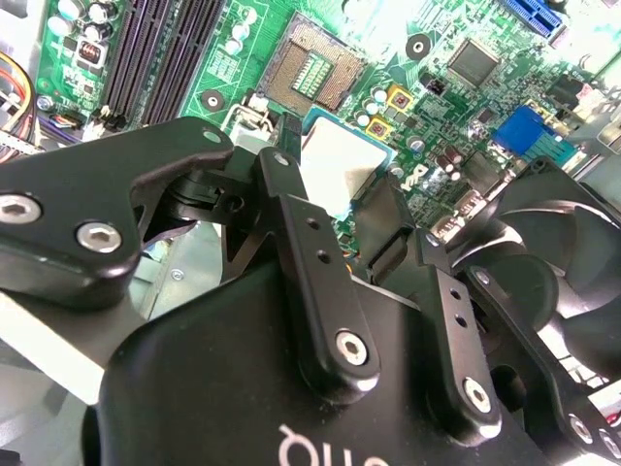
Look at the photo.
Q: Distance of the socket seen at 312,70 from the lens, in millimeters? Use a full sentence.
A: Looking through the camera, the socket seen at 312,70 is about 186 mm away.
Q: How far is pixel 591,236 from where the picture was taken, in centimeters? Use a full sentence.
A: The distance between the lens and pixel 591,236 is 14.1 cm.
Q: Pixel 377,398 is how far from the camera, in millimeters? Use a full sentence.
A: From where the picture was taken, pixel 377,398 is about 68 mm away.
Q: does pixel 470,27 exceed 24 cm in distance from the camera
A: Nope
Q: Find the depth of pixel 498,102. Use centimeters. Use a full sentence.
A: Measured from the camera, pixel 498,102 is 20.3 cm away.
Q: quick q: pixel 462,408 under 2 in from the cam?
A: Nope
